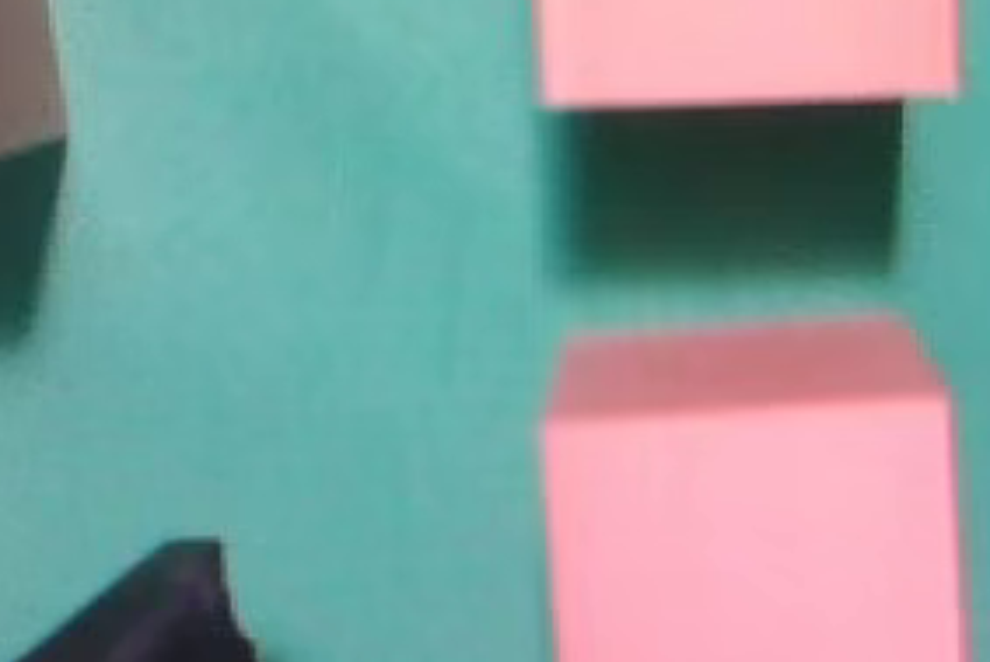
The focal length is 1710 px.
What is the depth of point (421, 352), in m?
0.15
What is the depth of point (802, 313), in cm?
14.9
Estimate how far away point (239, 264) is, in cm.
14.7
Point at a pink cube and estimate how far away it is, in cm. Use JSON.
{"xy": [750, 481], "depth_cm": 12.2}
